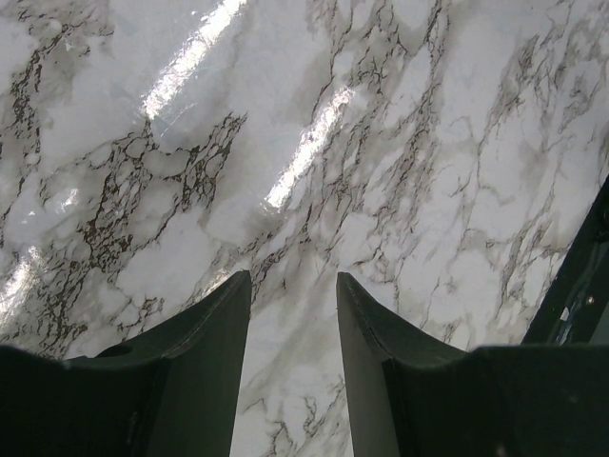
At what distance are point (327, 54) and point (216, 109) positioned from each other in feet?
0.289

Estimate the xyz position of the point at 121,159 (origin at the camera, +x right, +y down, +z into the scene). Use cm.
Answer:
(-10.2, -4.0, 20.2)

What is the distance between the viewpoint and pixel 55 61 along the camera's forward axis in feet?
0.601

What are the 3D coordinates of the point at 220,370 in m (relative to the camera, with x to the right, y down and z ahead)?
(-0.023, 0.036, 0.097)

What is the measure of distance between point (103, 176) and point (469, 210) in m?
0.293

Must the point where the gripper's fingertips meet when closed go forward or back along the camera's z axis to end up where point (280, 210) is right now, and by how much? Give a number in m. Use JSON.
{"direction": "forward", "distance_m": 0.101}

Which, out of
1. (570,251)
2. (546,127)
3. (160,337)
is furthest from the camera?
(570,251)

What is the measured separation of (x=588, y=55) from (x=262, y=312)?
43.4 centimetres

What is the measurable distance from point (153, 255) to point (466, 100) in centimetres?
27.9

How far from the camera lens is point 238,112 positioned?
22.9 centimetres

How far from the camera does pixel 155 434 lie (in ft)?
0.203

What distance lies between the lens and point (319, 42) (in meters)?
0.248

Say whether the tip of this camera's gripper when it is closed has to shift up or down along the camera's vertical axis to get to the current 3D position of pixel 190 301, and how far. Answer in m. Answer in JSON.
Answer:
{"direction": "down", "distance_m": 0.024}

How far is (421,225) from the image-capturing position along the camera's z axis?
312 millimetres

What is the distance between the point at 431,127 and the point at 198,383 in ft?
0.929

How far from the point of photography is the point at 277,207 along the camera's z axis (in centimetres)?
24.9

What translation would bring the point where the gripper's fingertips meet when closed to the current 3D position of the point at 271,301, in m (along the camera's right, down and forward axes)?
(-0.018, 0.028, 0.107)

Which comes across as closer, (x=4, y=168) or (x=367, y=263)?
(x=4, y=168)

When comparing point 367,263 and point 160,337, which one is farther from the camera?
point 367,263

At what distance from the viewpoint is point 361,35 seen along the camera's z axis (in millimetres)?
262

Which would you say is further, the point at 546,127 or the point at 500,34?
the point at 546,127

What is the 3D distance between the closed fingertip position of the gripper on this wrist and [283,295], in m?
0.114

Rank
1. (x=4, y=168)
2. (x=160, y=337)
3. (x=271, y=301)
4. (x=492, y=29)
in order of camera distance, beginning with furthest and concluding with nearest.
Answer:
(x=492, y=29) > (x=271, y=301) > (x=4, y=168) > (x=160, y=337)

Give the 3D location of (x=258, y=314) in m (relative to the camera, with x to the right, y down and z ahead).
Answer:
(-0.033, 0.055, 0.253)

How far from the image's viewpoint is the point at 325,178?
263mm

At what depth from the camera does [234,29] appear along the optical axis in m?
0.221

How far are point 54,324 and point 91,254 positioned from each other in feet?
0.135
